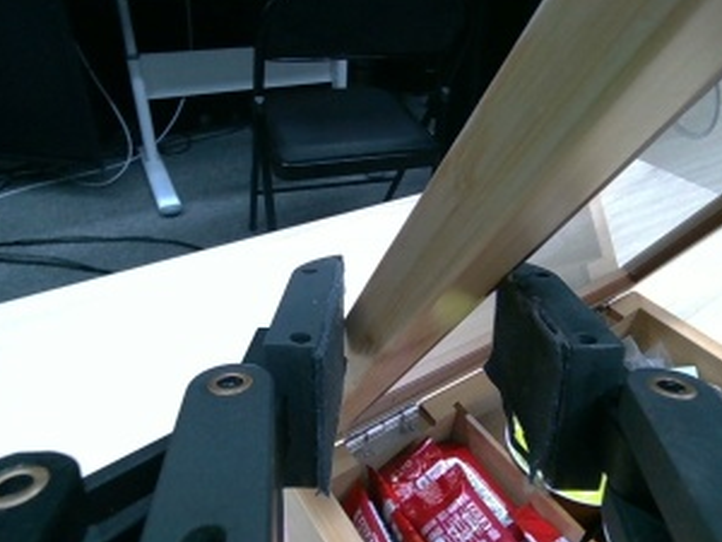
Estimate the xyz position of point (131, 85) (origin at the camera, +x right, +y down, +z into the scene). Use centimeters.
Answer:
(-78.4, -63.3, 181.2)

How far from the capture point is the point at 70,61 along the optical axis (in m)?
1.499

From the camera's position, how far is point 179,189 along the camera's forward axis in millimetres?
1882

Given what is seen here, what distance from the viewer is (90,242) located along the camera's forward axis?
1.584m

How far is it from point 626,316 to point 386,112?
1.181 metres

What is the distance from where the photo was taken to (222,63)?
1.936m

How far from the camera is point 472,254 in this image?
0.259 ft

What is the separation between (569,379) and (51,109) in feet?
6.121

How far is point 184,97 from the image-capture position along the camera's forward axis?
6.755 ft

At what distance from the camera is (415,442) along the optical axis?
21.7 centimetres

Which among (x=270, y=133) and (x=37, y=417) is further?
(x=270, y=133)

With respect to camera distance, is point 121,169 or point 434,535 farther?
point 121,169

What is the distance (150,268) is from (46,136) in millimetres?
1532

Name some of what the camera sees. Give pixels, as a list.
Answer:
- raised glass-paned wooden lid (542, 145)

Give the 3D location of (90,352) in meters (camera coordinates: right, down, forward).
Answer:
(-0.177, 0.054, 0.347)

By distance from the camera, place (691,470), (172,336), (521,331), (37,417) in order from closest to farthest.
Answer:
1. (691,470)
2. (521,331)
3. (37,417)
4. (172,336)

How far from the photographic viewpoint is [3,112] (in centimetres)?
161.3

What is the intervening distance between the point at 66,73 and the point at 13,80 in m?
0.170
